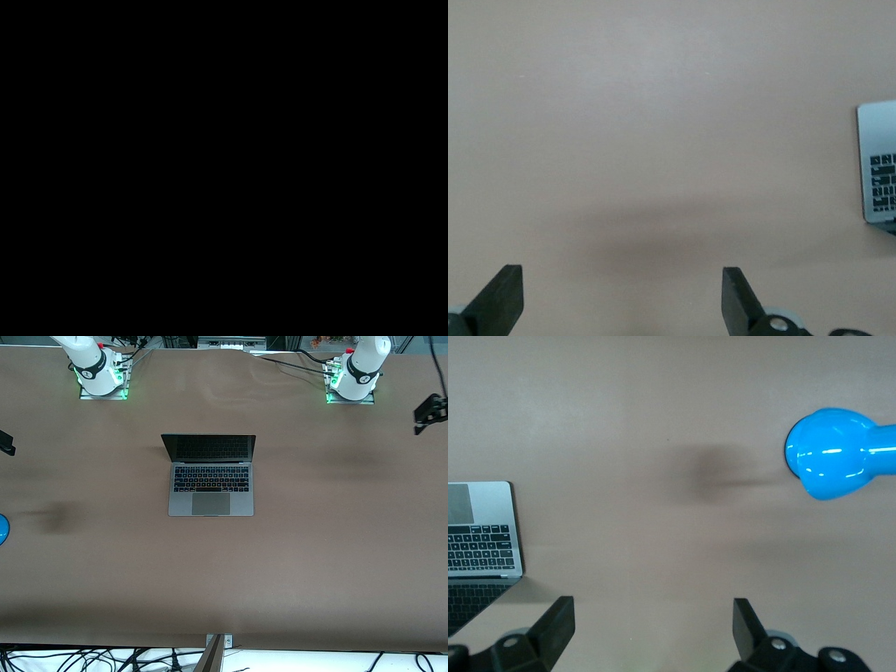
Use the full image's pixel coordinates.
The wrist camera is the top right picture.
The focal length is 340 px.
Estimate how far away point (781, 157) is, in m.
0.59
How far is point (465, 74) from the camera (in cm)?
60.4
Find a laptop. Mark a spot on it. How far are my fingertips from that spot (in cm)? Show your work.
Where the fingertips would meet: pixel (623, 273), depth ≈ 16.4 cm
Laptop: pixel (895, 169), depth ≈ 58.4 cm
Ahead = object depth − fingertip depth = 58.4 − 16.4 = 42.0 cm
Right of the fingertips ≈ 44.6 cm
Down from the fingertips ≈ -2.1 cm
Straight-line distance = √(ahead² + right² + down²) = √(42.0² + 44.6² + (-2.1)²) = 61.3 cm
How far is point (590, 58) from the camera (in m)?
0.59
